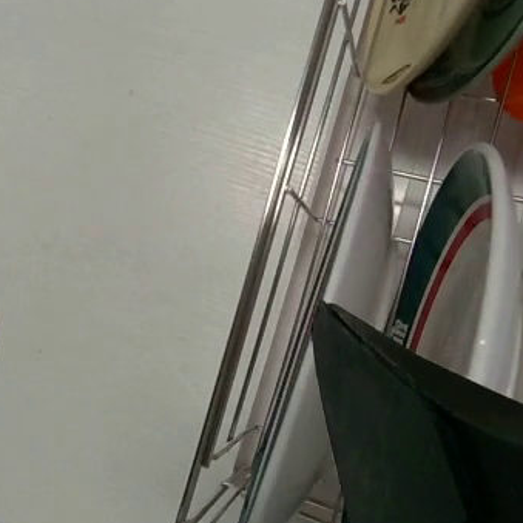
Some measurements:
Which direction, right or left, would you tug the green-rimmed white plate seen at column 452, row 292 to get it farther from the middle of the image?
1) right
2) left
=> 1)
If this image were projected onto a see-through screen, is the green-rimmed white plate seen at column 452, row 292 on the left or right for viewers behind the screen?
1) left
2) right
=> 1)
